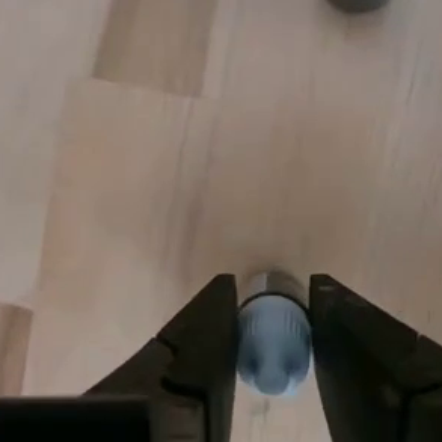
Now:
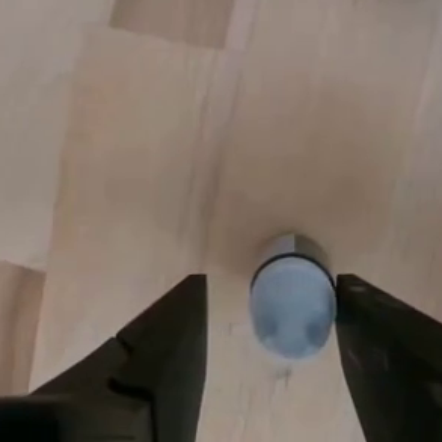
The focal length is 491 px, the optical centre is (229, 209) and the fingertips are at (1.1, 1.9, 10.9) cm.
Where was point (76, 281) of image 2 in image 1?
[63, 317]
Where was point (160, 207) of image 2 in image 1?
[143, 243]
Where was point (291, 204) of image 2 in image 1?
[270, 234]
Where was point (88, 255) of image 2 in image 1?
[74, 293]
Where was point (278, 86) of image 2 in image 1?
[252, 129]
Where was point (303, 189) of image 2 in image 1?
[280, 222]
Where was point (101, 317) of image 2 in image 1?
[87, 354]
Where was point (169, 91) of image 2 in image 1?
[149, 136]
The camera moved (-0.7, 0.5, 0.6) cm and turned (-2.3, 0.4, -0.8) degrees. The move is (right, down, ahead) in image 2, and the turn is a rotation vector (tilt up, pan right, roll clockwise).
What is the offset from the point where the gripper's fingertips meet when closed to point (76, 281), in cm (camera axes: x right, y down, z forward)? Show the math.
Match in image 1: (63, 317)
Lens distortion: small
Without the rotation = (63, 317) rotated by (2.3, -0.4, 0.8) degrees = (59, 294)
Parallax in x = 59 - 76 = -17 px
Pixels from centre = 59 - 229 = -170 px
Depth = (focal length * move right - pixels from centre * move ahead) / parallax = (491 * (-0.7) - (-170) * 0.6) / (-17) = (-343.7 - (-102)) / (-17) = -241.7 / (-17) = 14.2 cm
Right of the camera = (x - centre x) * depth / focal length = (76 - 229) * 14.2 / 491 = -4.4 cm
Down from the camera = (y - centre y) * depth / focal length = (281 - 209) * 14.2 / 491 = 2.1 cm
From the fingertips = (right, down, depth) - fingertips = (-4.4, 2.1, 14.2) - (1.1, 1.9, 10.9) = (-5.5, 0.2, 3.3) cm
Between the fingers? no
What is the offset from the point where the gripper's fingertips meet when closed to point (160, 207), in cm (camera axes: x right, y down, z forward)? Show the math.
Match in image 1: (143, 243)
Lens distortion: small
Without the rotation = (143, 243) rotated by (2.3, -0.4, 0.8) degrees = (139, 222)
Parallax in x = 139 - 160 = -21 px
Pixels from centre = 139 - 229 = -90 px
Depth = (focal length * move right - pixels from centre * move ahead) / parallax = (491 * (-0.7) - (-90) * 0.6) / (-21) = (-343.7 - (-54)) / (-21) = -289.7 / (-21) = 13.8 cm
Right of the camera = (x - centre x) * depth / focal length = (160 - 229) * 13.8 / 491 = -1.9 cm
Down from the camera = (y - centre y) * depth / focal length = (207 - 209) * 13.8 / 491 = -0.1 cm
From the fingertips = (right, down, depth) - fingertips = (-1.9, -0.1, 13.8) - (1.1, 1.9, 10.9) = (-3.0, -2.0, 2.9) cm
Between the fingers? no
